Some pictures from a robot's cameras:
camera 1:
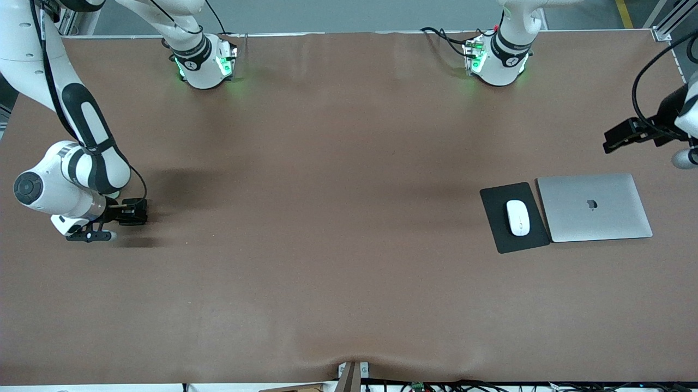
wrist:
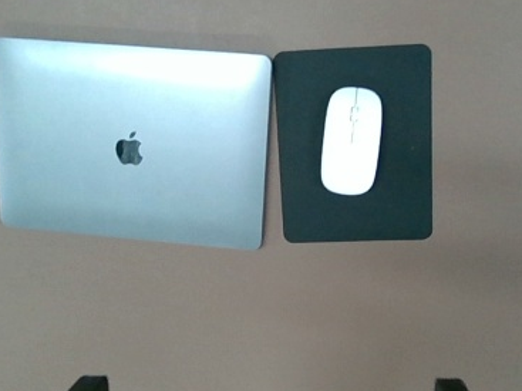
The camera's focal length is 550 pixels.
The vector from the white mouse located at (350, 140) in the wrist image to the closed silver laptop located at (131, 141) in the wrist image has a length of 9.3 inches.
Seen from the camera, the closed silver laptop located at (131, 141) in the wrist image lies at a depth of 23.6 inches.
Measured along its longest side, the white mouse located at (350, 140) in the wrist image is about 4.4 inches.
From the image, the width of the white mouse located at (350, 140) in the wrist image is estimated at 2.3 inches.
